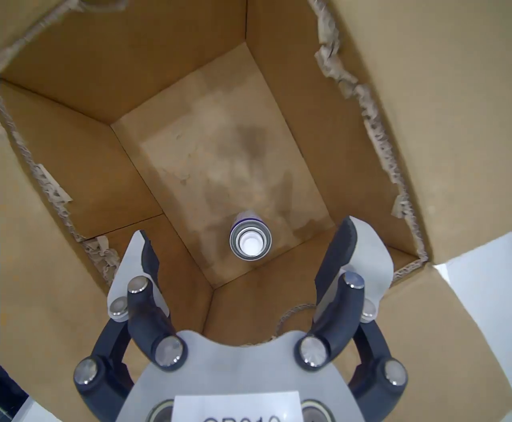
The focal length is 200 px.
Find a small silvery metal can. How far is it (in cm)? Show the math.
Pixel: (249, 236)
Endpoints: (229, 235), (271, 235)
Apparent size = 271 - 229 = 42 px
Real size ≈ 4.1 cm
Depth = focal length * real size / apparent size = 200 * 4.1 / 42 = 19.5 cm
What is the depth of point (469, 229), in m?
0.140
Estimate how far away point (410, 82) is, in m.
0.118
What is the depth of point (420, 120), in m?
0.123
